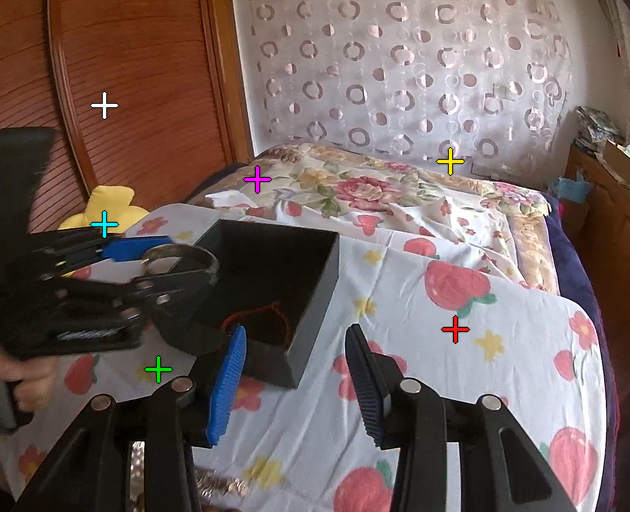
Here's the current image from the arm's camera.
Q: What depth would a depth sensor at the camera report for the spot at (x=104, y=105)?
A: 60.7 centimeters.
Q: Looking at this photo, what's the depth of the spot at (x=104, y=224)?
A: 56.5 centimeters.
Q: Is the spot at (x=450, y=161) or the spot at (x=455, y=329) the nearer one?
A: The spot at (x=455, y=329).
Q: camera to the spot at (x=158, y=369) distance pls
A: 20.3 centimeters.
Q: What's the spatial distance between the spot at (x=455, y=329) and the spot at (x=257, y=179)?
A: 97.7 centimeters.
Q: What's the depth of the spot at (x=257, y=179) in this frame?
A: 106.0 centimeters.
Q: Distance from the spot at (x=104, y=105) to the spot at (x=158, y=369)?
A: 88.3 centimeters.
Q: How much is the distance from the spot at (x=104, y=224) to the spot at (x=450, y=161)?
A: 198.5 centimeters.
